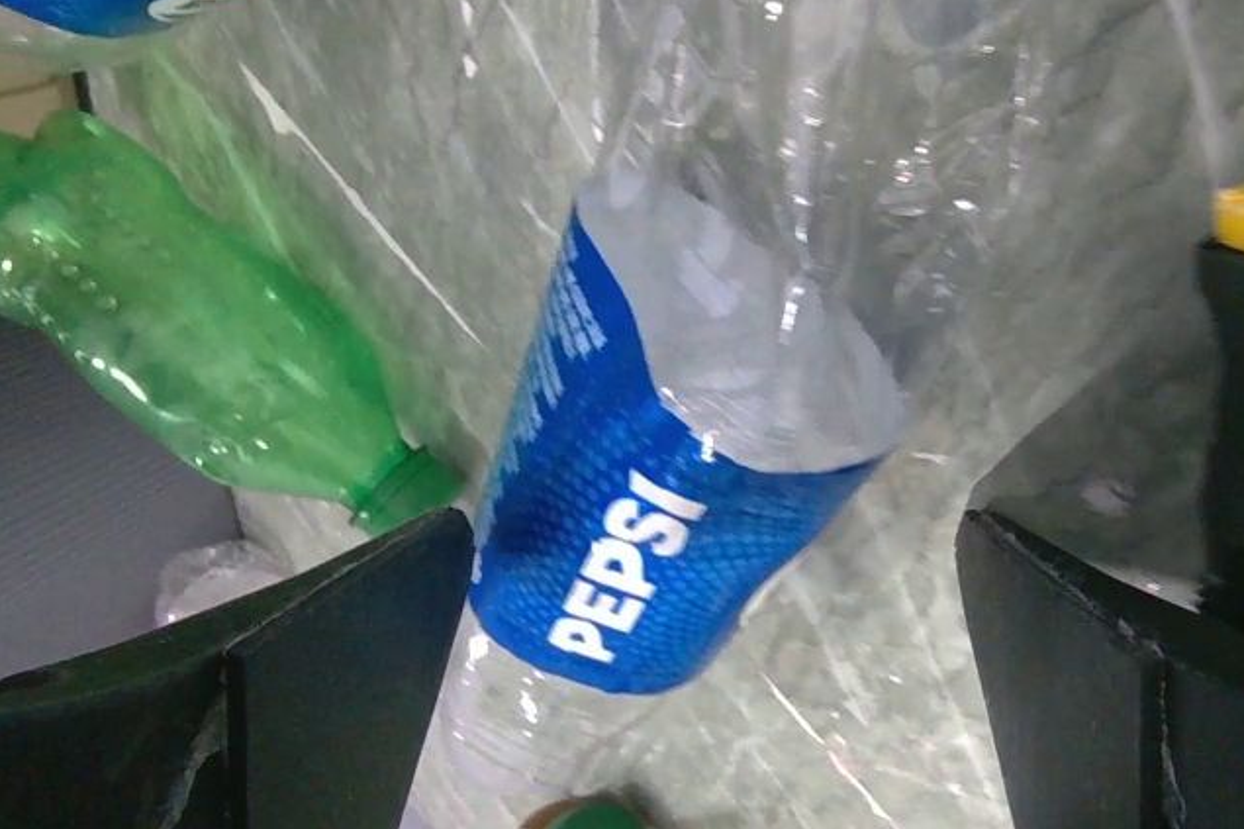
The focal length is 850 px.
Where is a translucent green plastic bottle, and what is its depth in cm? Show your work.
Location: (71, 238)
Edge pixels: (128, 413), (257, 248)
Span in pixels = sqrt((257 - 128)^2 + (413 - 248)^2) = 209 px
Actual span ≈ 5.8 cm
Distance = focal length * actual span / span in pixels = 850 * 5.8 / 209 = 23.6 cm
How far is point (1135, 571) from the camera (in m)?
0.136
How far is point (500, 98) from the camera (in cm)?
17.0
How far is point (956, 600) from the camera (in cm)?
16.4
